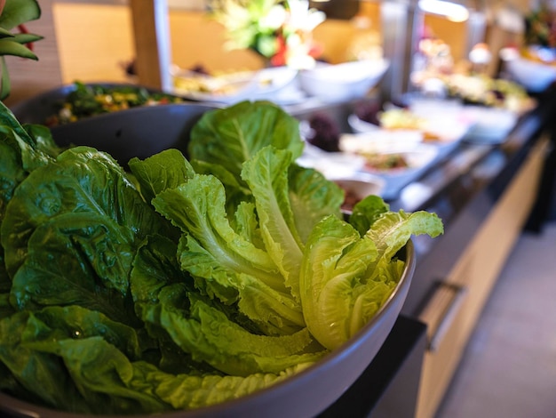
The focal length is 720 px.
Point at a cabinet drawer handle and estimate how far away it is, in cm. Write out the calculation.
Position in the image: (441, 311)
Edge pixels: (428, 349), (452, 284)
Span in the image = √((452 − 428)² + (349 − 284)²) = 69 px
Physical span ≈ 12.7 cm
Distance from the camera = focal length × physical span ÷ span in the image = 720 × 12.7 ÷ 69 = 132.5 cm
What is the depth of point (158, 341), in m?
0.747
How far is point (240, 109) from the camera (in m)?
0.961
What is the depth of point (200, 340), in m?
0.733
